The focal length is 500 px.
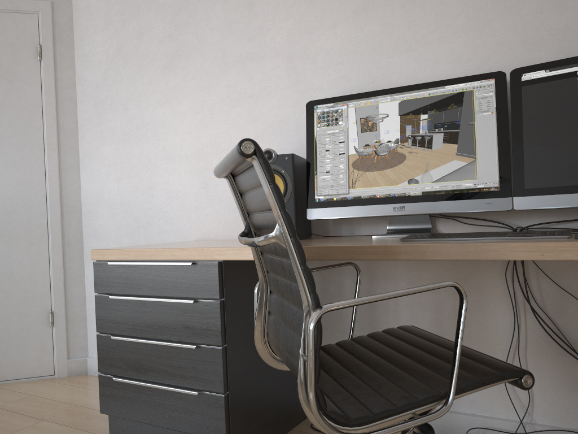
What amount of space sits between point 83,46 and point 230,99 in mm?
1114

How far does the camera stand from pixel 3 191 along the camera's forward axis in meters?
2.78

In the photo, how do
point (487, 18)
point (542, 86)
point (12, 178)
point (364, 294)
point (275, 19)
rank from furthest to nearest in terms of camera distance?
point (12, 178), point (275, 19), point (364, 294), point (487, 18), point (542, 86)

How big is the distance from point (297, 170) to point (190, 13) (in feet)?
3.58

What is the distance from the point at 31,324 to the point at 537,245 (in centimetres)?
266

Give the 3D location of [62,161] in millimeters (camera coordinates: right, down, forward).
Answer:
(-1294, -314, 2859)

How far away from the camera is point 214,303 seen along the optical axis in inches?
64.6

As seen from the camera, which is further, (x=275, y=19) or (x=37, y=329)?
(x=37, y=329)

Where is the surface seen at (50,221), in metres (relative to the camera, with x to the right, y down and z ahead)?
(-1.35, 0.02, 2.83)

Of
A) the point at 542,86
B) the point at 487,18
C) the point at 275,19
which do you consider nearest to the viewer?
the point at 542,86

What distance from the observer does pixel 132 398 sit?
1.84 meters

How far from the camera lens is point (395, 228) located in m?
1.91

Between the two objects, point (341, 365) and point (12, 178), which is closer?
point (341, 365)

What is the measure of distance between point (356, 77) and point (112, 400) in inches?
62.0

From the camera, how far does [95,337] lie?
2.84 metres

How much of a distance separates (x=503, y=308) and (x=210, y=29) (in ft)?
5.80

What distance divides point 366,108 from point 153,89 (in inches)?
49.5

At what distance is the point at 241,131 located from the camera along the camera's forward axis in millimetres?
2299

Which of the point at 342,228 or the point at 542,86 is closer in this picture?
the point at 542,86

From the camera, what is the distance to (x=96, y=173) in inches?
111

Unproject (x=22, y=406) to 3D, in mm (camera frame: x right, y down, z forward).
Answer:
(-1275, 902, 2392)

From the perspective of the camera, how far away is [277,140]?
86.7 inches

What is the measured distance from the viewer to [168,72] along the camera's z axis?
252cm
